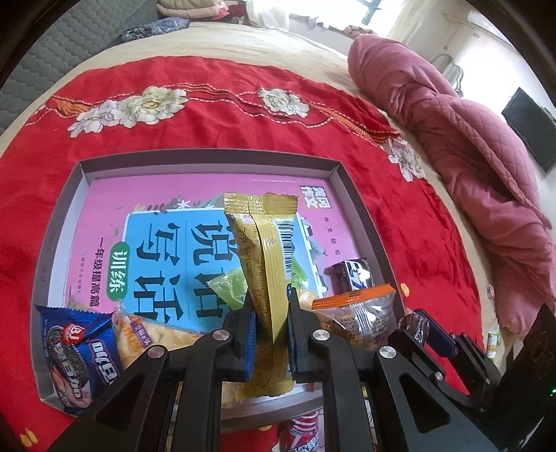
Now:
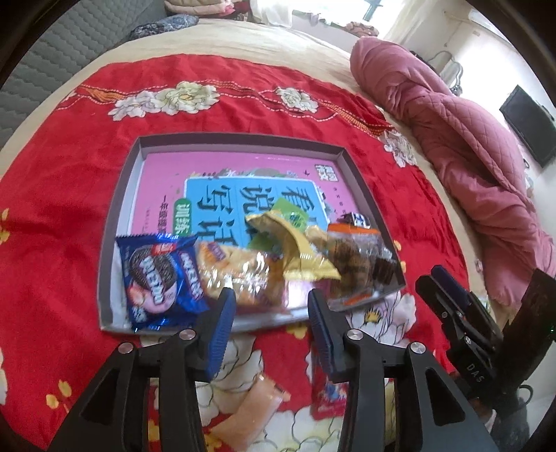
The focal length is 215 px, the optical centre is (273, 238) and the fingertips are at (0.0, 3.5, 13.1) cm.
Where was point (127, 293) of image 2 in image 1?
[51, 375]
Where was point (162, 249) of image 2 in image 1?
[70, 335]
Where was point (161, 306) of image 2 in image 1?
[81, 402]
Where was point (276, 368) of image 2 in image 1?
out of view
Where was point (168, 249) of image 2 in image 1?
[76, 337]
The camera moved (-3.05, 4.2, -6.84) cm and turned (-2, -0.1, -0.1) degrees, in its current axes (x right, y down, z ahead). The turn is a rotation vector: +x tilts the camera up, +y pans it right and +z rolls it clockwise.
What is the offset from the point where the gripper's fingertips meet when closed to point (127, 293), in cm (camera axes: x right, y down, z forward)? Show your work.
Same point in image 1: (51, 375)
Lens distortion: too large to triangulate
Depth: about 12.3 cm
Right of the camera: about -10.4 cm
Down from the camera: about 3.9 cm
Offset = (right, down, depth) - fingertips = (-10.4, 3.9, 12.3) - (0.0, 3.5, 13.1) = (-10.4, 0.4, -0.8) cm
Between the fingers? no
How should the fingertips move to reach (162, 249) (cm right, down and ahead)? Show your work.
Same point in image 1: (70, 335)
Lens distortion: too large to triangulate
Depth: about 13.6 cm
Right of the camera: about -7.8 cm
Down from the camera: about 0.8 cm
Offset = (right, down, depth) - fingertips = (-7.8, 0.8, 13.6) - (0.0, 3.5, 13.1) = (-7.8, -2.7, 0.5) cm
Between the fingers? no
